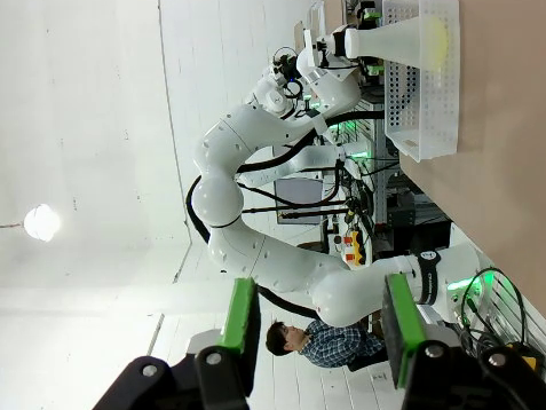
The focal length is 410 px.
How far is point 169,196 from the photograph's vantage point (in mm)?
4795

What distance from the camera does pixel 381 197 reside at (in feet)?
6.291

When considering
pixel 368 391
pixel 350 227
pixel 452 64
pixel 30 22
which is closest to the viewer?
pixel 452 64

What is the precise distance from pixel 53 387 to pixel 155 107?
119.96 inches

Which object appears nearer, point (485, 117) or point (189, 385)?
point (189, 385)

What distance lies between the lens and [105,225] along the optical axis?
4922mm

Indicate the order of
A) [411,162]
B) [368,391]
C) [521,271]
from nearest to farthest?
[521,271] → [411,162] → [368,391]

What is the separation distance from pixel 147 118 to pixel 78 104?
0.880 metres

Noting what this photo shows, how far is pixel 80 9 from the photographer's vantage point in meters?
3.984

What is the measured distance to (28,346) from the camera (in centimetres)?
324.5

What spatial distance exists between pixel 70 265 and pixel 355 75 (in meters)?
4.696

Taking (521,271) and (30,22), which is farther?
(30,22)

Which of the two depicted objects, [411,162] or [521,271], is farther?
[411,162]

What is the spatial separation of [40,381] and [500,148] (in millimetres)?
3591

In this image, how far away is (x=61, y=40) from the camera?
410.8 centimetres

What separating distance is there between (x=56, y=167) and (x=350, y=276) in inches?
188.31

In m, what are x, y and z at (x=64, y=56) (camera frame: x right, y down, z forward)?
(-2.435, -1.674, 4.180)

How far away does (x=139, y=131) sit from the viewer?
451.1 centimetres

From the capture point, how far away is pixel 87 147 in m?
4.573

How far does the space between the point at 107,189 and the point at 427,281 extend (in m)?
4.569

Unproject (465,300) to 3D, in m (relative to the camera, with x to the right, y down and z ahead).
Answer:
(0.420, 0.214, 0.831)

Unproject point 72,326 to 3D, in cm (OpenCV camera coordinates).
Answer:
(-192.1, 116.5, 354.5)

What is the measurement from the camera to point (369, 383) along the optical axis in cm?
279.7
